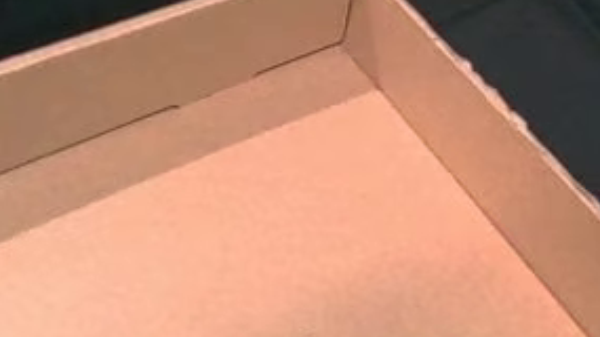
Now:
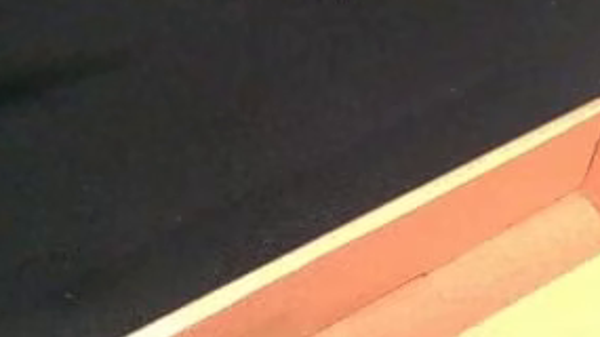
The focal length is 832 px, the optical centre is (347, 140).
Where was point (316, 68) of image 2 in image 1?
out of view
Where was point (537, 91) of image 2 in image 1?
out of view
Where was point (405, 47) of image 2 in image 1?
out of view
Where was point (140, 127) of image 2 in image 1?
out of view
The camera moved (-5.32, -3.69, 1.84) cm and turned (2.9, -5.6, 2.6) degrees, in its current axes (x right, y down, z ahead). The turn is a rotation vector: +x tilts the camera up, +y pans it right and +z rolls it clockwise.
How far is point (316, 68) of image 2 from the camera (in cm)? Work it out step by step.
Match in image 1: out of view, so can't triangulate
Depth ≈ 31.6 cm
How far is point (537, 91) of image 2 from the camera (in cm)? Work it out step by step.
Match in image 1: out of view, so can't triangulate
Depth ≈ 31.6 cm
